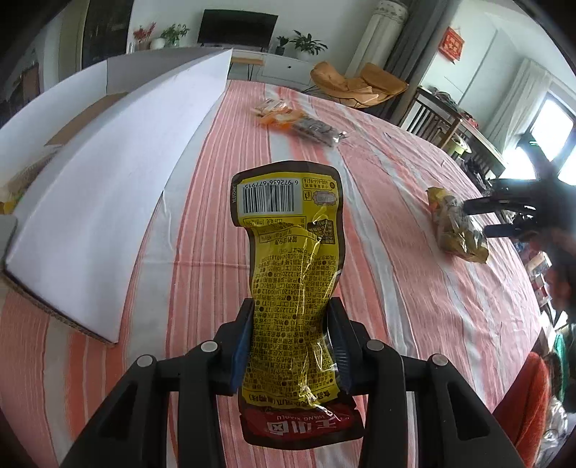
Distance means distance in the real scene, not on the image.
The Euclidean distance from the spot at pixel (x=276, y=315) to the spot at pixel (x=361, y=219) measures 161 millimeters.
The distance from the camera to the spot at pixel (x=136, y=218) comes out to 132 millimeters.
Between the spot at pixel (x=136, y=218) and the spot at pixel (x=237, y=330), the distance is 116 millimeters.
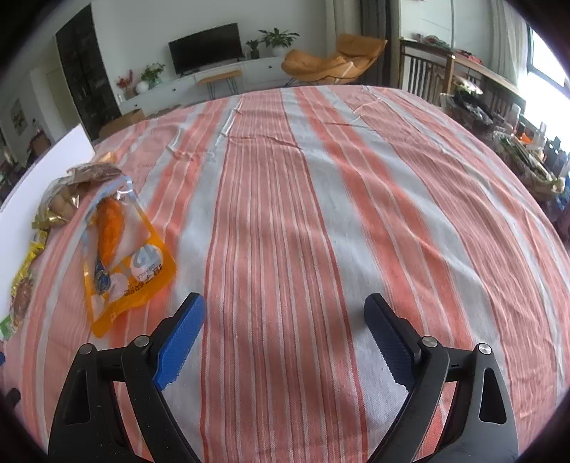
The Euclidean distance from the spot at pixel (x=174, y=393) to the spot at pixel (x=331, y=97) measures 469 millimeters.
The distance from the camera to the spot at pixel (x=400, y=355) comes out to 67 millimeters.
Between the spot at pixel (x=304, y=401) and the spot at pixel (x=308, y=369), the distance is 18 millimeters.
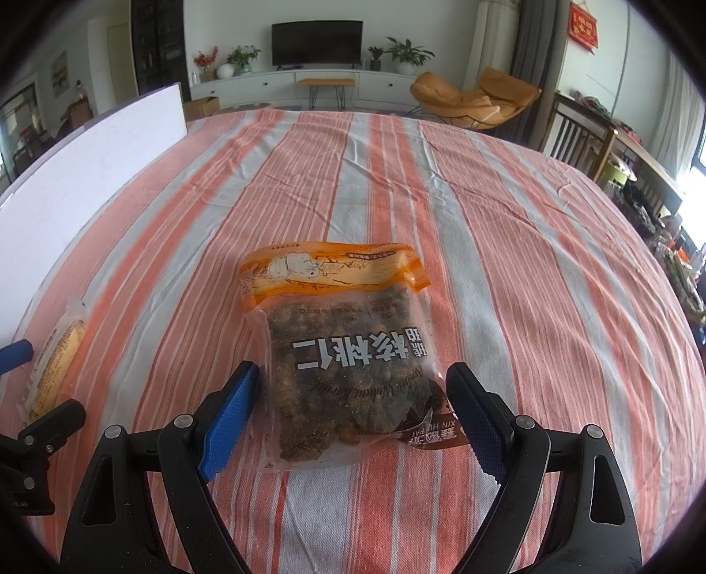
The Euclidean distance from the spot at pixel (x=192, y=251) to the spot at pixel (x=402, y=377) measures 164 millimeters.
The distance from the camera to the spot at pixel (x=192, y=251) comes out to 171 millimeters.
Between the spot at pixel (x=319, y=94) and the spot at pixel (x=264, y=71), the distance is 682 millimeters.
